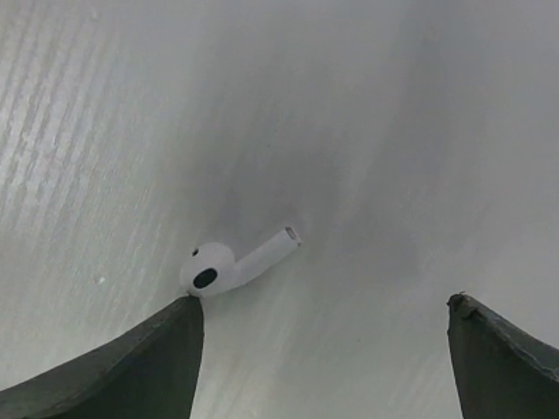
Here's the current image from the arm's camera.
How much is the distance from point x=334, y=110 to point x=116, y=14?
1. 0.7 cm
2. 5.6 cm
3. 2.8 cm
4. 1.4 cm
2
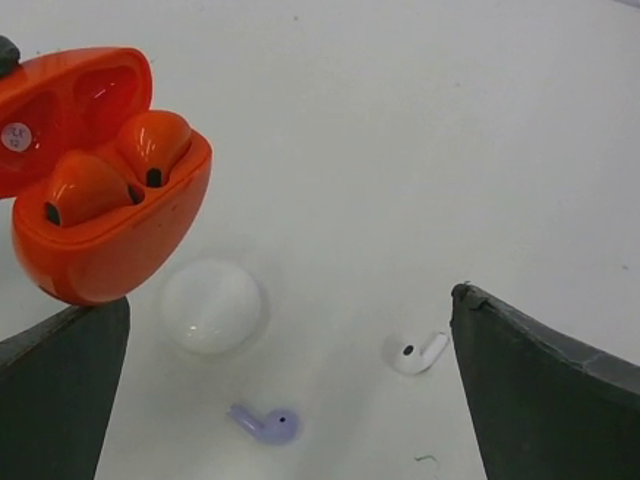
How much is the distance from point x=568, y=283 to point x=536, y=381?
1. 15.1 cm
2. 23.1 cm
2
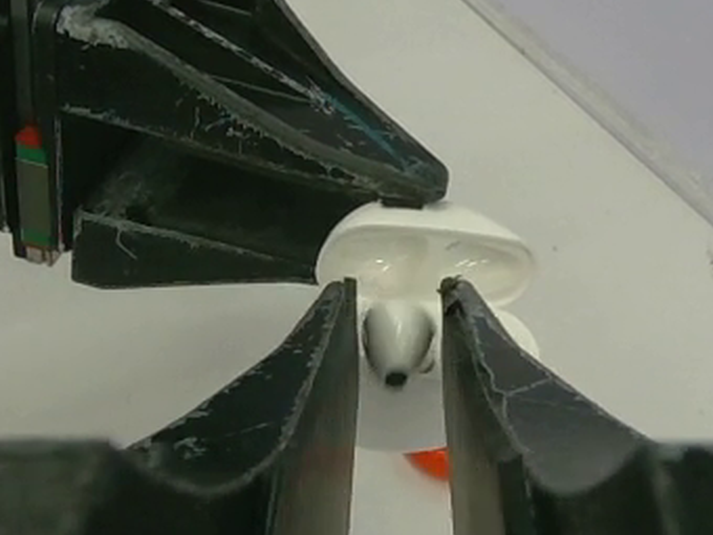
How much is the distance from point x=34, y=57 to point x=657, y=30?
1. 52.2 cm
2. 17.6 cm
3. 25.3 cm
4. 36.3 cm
1
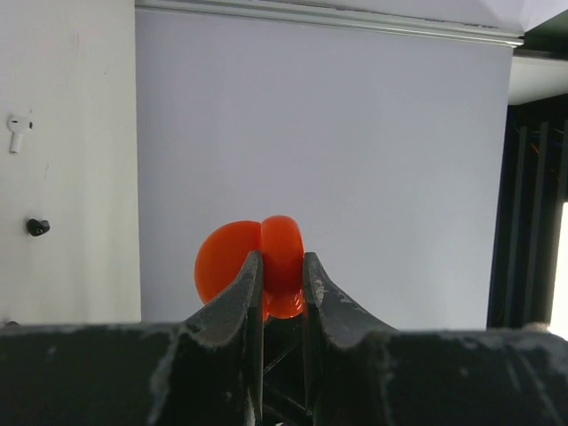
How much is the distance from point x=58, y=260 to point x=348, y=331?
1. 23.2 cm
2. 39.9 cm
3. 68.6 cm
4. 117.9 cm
2
